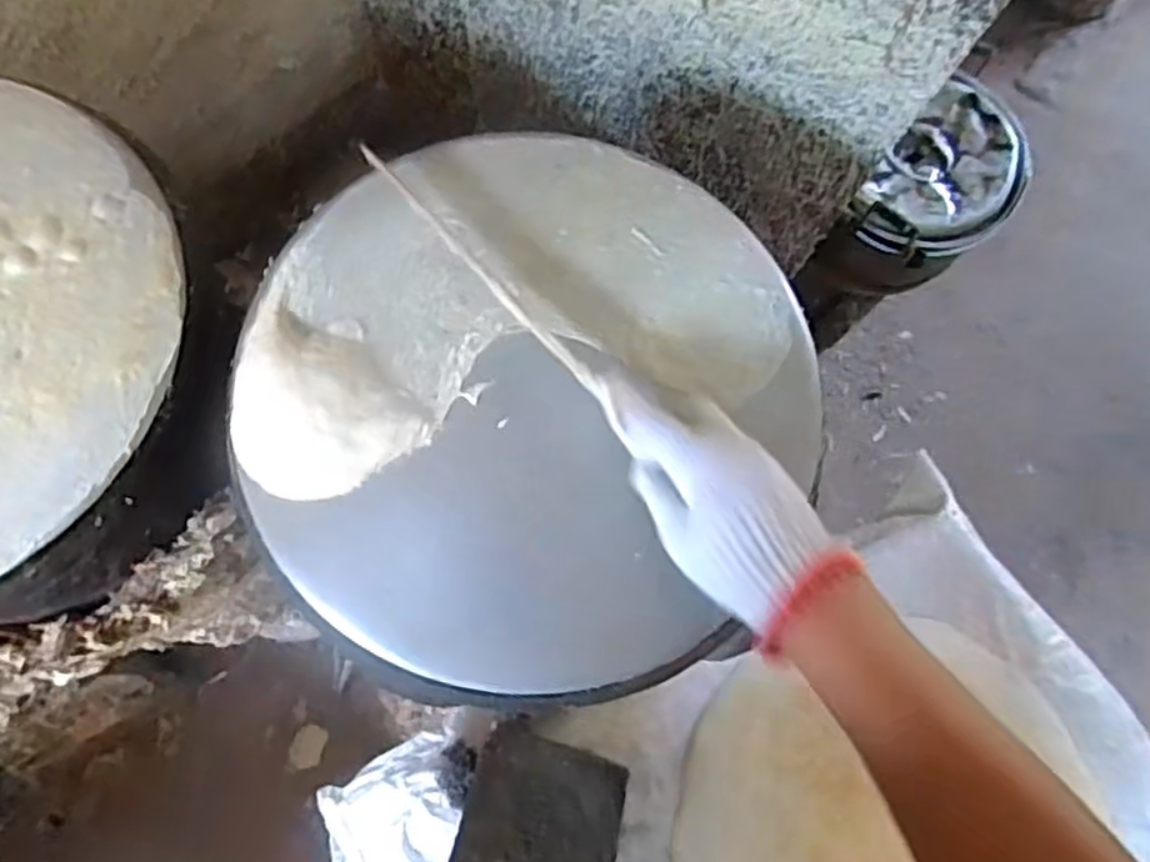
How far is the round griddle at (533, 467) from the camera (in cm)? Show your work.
Endpoints: (227, 419), (824, 419)
Physical size ~ 37.6 cm
Size in pixels = 824 - 227 = 597 px
Focal length ~ 830 px
Depth = focal length * physical size / size in pixels = 830 * 37.6 / 597 = 52.3 cm
